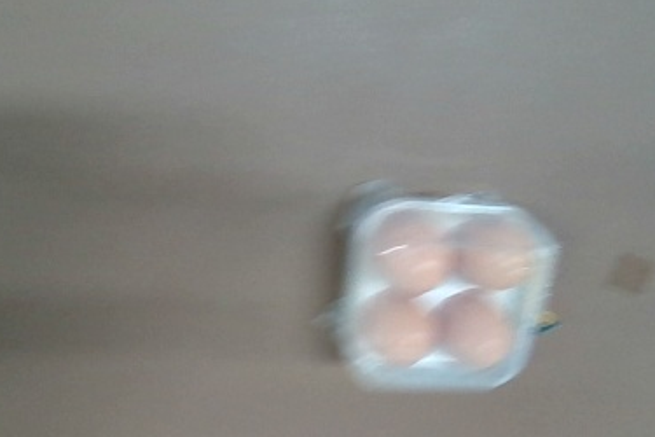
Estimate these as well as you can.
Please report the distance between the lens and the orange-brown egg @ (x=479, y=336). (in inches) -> It's 14.8 in away.
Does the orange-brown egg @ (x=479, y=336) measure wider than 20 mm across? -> yep
